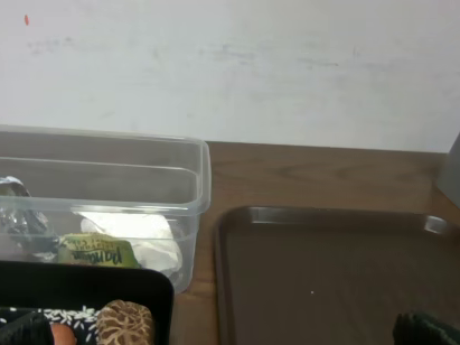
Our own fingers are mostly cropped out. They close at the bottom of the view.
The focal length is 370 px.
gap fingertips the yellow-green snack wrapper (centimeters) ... 20.7
